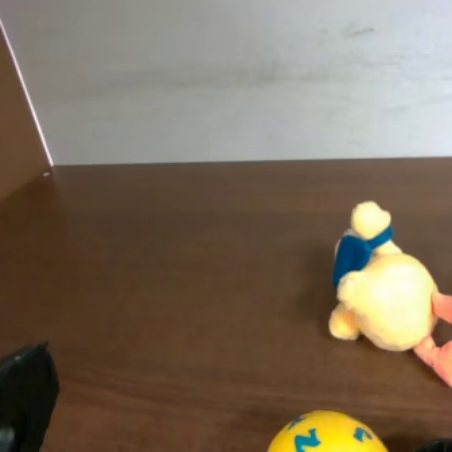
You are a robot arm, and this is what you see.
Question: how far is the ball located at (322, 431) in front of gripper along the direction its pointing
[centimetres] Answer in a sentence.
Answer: In the gripper's forward direction, the gap from the tips to the ball located at (322, 431) measures 6.5 cm.

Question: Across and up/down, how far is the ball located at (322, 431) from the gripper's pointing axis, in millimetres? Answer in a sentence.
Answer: The alignment correction needed for the ball located at (322, 431) in the end effector's frame is 27 mm to the right and 108 mm down.

